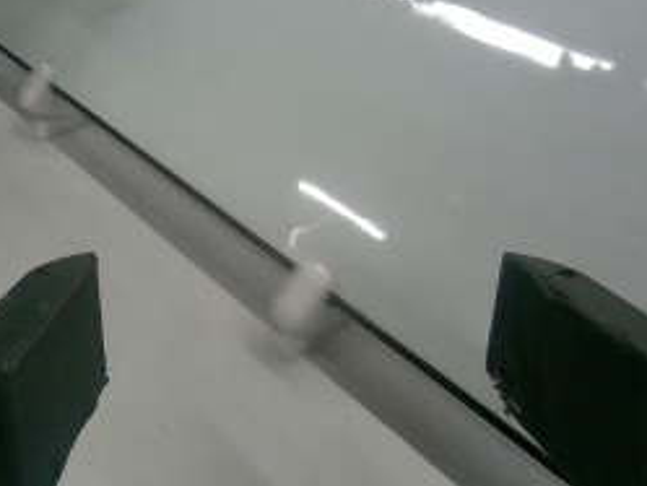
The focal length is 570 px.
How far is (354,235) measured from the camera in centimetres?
17.7

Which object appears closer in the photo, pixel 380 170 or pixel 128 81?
pixel 380 170

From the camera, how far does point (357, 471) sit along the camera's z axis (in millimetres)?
168

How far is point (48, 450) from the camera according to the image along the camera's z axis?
0.071m

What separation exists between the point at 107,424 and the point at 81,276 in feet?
0.327

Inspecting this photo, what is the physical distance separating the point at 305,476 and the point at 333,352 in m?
0.046

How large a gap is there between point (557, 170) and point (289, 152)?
8.0 centimetres

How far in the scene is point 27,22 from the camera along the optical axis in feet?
0.855

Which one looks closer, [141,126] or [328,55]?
[328,55]

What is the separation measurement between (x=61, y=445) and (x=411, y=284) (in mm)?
113

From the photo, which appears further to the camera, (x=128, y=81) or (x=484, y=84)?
(x=128, y=81)

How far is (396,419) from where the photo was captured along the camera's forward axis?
0.183 metres

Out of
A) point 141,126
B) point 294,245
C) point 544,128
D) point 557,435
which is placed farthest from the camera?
point 141,126

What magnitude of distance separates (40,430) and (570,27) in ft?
0.519

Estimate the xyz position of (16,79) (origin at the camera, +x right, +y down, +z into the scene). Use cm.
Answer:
(-17.1, -9.2, 29.6)

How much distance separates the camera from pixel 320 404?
18.3cm

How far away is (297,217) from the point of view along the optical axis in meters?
0.185

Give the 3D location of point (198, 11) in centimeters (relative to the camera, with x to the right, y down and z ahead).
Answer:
(-4.8, -8.9, 21.4)

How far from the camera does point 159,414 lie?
171 millimetres

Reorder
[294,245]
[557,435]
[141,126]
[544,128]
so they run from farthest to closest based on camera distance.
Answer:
[141,126] → [294,245] → [544,128] → [557,435]

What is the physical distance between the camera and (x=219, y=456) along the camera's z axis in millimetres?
164

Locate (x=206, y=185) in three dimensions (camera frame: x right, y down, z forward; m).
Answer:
(-0.043, -0.021, 0.202)
